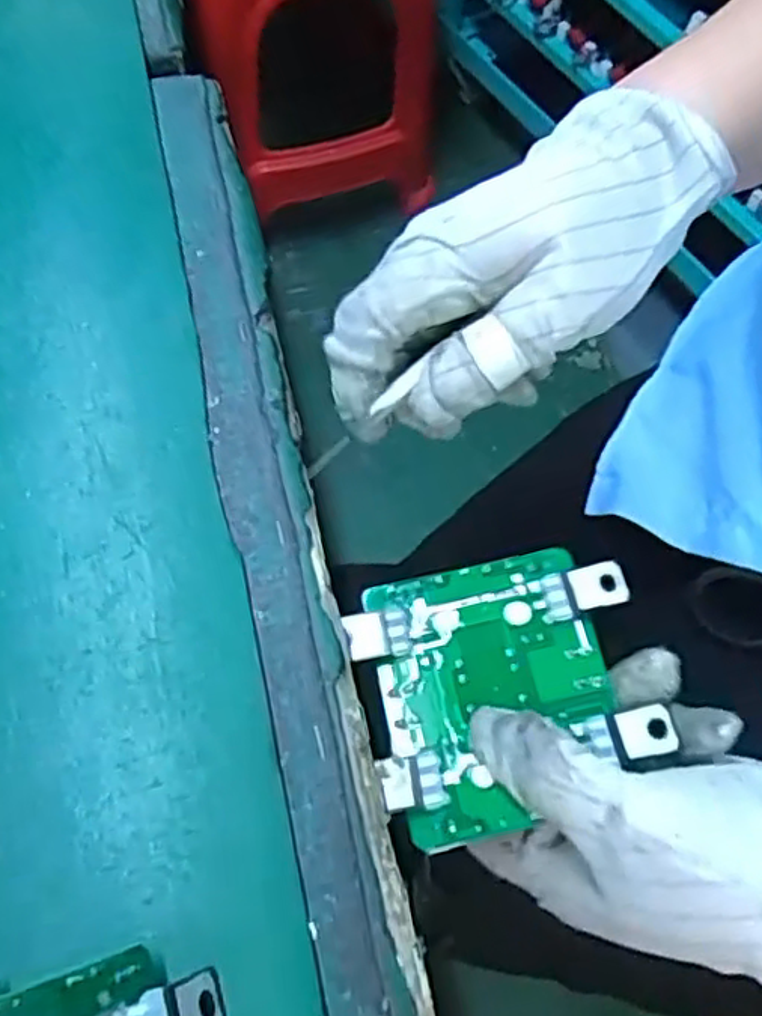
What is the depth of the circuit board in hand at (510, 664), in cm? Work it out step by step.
Edge pixels: (380, 787), (668, 709)
Real size ≈ 9.6 cm
Size in pixels = sqrt((668 - 380)^2 + (787 - 709)^2) = 298 px
Focal length ≈ 870 px
Depth = focal length * real size / size in pixels = 870 * 9.6 / 298 = 28.0 cm
